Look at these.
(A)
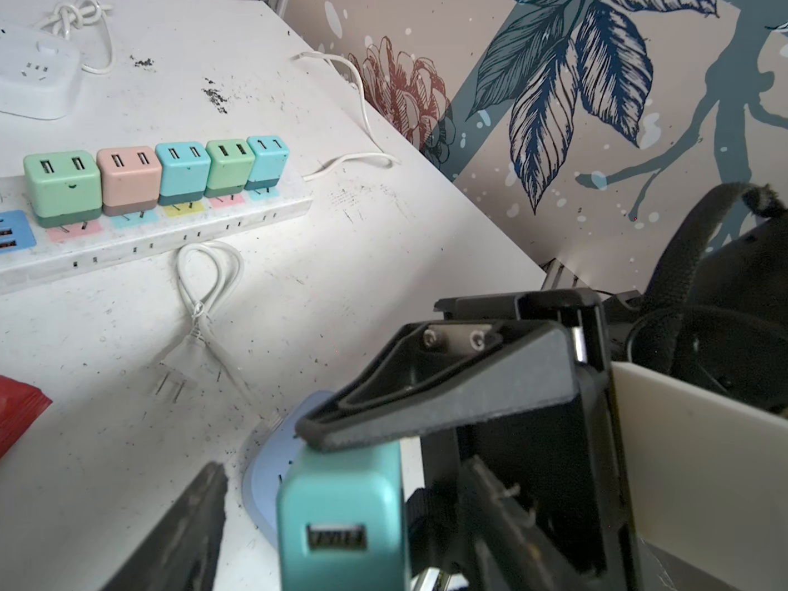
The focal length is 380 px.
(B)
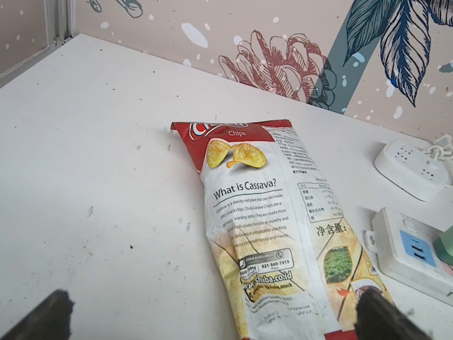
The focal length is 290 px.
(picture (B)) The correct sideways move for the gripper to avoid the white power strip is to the left.
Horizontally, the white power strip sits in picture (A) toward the left.
